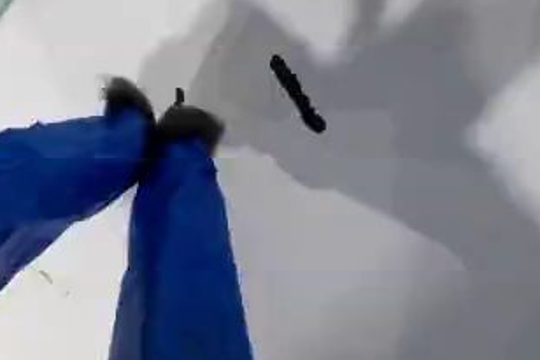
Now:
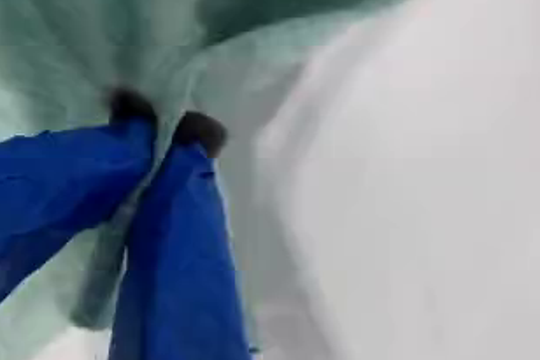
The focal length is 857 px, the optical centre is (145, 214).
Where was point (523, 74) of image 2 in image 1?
out of view
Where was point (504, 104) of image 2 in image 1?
out of view
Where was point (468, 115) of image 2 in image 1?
out of view
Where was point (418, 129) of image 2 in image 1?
out of view
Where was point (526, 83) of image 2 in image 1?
out of view
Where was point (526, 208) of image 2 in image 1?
out of view
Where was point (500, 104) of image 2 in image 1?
out of view
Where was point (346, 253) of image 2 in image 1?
out of view
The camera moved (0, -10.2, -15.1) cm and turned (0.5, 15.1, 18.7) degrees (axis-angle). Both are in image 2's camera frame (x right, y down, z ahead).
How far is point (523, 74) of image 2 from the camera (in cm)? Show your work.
In image 1: out of view, so can't triangulate
Depth by eye ≈ 19.8 cm
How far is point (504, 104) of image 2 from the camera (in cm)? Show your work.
In image 1: out of view, so can't triangulate
Depth by eye ≈ 20.2 cm
